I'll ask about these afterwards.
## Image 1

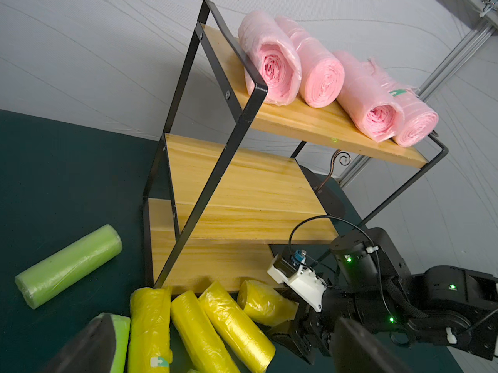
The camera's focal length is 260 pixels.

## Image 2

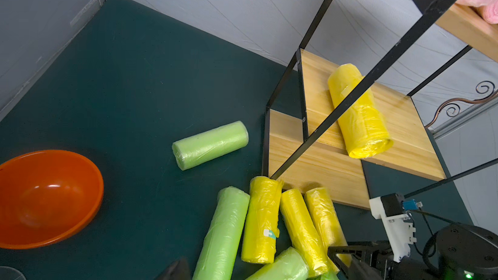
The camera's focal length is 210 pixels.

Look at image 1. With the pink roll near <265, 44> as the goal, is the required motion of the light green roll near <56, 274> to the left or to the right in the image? Right
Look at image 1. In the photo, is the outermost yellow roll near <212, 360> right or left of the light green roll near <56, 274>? Right
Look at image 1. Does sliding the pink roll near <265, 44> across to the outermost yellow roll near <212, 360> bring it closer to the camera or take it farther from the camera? Farther
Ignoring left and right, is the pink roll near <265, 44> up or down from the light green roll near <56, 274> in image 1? Up
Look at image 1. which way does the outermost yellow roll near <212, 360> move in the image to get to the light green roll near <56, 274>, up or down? Up
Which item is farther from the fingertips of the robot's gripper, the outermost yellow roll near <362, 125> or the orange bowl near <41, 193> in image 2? The orange bowl
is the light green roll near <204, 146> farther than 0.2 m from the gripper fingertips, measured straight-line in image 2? Yes
